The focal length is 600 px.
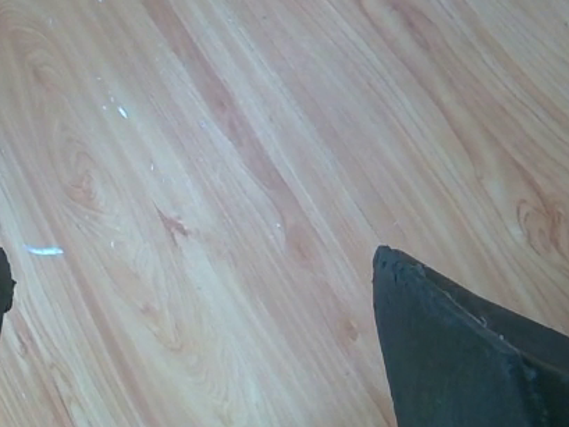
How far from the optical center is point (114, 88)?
34.2 cm

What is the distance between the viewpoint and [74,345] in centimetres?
36.5

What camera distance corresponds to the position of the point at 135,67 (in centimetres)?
33.5

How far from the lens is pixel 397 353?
130mm

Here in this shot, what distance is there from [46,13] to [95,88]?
0.063 metres

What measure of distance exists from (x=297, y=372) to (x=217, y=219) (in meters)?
0.090

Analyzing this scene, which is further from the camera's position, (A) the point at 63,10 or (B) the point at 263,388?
(A) the point at 63,10

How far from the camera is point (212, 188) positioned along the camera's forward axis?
12.76 inches

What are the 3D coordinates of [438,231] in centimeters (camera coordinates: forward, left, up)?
(28.5, -7.0, -0.8)

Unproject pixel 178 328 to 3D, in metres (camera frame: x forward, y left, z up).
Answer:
(0.337, 0.061, -0.066)

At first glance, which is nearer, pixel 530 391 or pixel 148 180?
pixel 530 391

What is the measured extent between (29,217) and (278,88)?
0.187 metres

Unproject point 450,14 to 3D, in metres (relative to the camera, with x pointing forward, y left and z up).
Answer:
(0.276, -0.074, 0.090)

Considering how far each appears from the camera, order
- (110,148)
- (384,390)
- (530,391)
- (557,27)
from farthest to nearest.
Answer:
(110,148) > (384,390) > (557,27) > (530,391)

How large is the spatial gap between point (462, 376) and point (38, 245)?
331 millimetres

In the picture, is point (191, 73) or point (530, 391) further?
point (191, 73)

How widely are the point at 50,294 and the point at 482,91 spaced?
276mm

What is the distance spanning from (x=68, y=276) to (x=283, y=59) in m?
0.188

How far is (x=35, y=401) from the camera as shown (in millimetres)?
380

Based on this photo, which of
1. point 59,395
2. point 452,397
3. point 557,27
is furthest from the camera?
point 59,395

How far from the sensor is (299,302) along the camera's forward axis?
12.25 inches

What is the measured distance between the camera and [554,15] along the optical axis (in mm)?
262

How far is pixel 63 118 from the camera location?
14.04 inches
